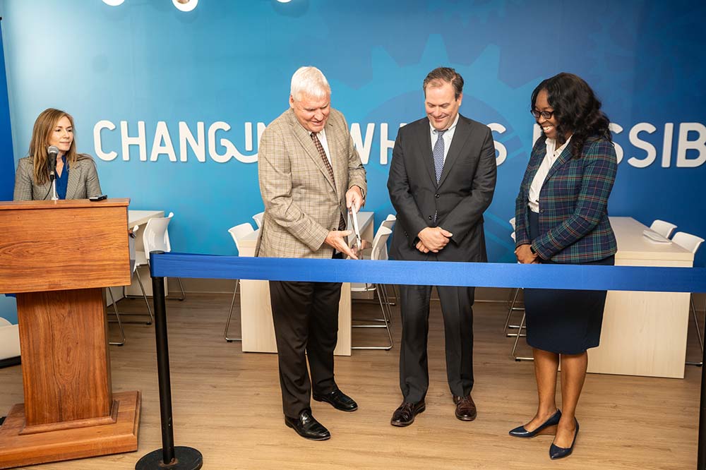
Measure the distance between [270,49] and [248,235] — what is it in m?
2.03

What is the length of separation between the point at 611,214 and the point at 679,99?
43.8 inches

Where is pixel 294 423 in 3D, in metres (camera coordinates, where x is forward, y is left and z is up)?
(3.27, 0.30, -0.97)

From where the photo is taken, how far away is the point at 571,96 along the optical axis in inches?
108

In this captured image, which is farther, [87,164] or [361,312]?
[361,312]

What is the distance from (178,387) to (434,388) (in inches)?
61.2

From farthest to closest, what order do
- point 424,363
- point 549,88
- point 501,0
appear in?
point 501,0, point 424,363, point 549,88

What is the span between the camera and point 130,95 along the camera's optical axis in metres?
5.91

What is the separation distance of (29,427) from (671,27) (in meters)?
5.48

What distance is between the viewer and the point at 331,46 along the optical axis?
5.68m

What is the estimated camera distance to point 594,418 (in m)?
3.45

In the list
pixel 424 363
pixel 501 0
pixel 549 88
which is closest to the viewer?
pixel 549 88

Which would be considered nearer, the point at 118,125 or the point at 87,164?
the point at 87,164

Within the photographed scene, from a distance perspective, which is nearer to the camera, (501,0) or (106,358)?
(106,358)

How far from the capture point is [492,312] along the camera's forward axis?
552cm

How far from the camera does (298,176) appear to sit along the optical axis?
3.05 metres

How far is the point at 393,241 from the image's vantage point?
3.46 meters

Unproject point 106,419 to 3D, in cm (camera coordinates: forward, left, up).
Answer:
(313, 122, -91)

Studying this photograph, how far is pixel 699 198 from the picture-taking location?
5.50 meters

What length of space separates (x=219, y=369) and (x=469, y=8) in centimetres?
366

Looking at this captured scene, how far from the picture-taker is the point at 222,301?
5.85m

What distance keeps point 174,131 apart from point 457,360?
12.2 ft

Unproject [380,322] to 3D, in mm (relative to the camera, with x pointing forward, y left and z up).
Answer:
(5223, -229, -723)
